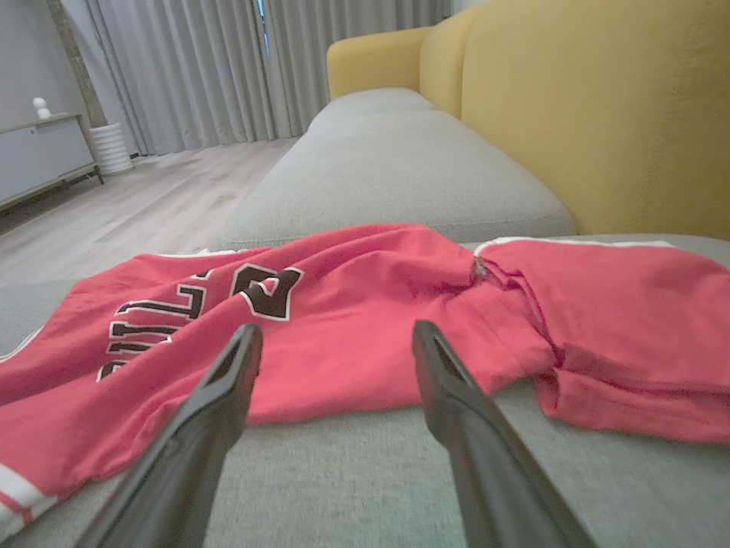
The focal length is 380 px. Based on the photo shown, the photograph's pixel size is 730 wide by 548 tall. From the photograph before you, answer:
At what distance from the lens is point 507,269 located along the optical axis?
0.257 metres

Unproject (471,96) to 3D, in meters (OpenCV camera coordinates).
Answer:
(0.343, -0.577, 1.302)

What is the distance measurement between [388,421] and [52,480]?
169mm

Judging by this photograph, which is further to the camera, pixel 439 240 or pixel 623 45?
pixel 623 45

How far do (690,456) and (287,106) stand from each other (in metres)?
3.637

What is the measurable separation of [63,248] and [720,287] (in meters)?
2.059

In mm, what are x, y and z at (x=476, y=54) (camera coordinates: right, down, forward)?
(339, -672, 1231)

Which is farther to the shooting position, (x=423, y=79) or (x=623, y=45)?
(x=423, y=79)

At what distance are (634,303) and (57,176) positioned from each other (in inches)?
114.76

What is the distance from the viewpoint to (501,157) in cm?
76.5

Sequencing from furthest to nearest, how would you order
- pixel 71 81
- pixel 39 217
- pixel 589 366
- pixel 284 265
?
1. pixel 71 81
2. pixel 39 217
3. pixel 284 265
4. pixel 589 366

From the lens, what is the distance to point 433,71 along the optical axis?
1856 millimetres

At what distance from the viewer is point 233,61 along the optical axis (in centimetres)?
320.2

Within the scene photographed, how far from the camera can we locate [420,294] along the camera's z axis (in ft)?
0.941

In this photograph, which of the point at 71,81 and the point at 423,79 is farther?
the point at 71,81

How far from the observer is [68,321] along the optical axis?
24.5 cm

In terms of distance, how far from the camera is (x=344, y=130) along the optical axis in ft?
3.678

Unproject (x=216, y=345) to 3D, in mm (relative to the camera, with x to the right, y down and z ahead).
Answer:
(-98, 47, 236)

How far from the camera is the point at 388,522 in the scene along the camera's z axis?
154 millimetres

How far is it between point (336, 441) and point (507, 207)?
1.587ft

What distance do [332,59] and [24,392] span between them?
272.9 centimetres

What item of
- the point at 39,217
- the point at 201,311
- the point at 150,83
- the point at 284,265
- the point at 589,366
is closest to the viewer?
the point at 589,366

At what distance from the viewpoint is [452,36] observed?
1.499 meters
